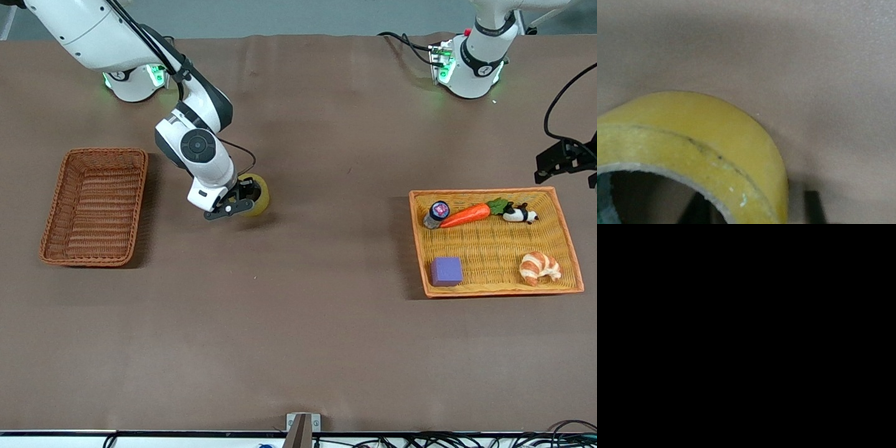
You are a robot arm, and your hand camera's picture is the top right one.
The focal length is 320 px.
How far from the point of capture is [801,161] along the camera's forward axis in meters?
0.148

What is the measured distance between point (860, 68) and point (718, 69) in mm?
61

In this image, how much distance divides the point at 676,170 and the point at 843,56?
80mm

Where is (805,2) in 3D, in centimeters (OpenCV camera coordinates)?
(2.4, -4.5, 12.8)

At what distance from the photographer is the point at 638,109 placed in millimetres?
124

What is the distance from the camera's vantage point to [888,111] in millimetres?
136

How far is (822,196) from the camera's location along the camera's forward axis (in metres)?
0.153

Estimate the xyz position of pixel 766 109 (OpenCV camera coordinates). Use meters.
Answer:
(0.009, -0.001, 0.143)

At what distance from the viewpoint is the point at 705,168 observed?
109mm

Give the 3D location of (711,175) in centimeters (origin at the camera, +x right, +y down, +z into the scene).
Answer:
(-1.1, 2.1, 10.9)

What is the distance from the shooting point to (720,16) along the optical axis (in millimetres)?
133

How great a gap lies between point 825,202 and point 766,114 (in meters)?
0.052

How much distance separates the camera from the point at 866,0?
12.4cm

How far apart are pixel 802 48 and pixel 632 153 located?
75 mm

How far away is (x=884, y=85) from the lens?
133mm

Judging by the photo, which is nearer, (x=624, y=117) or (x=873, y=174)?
(x=624, y=117)

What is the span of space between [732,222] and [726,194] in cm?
1.1

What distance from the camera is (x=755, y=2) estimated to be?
0.425 feet

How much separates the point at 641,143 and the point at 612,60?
2.17 inches

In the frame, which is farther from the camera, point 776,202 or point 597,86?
point 597,86

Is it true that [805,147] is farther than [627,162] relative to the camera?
Yes
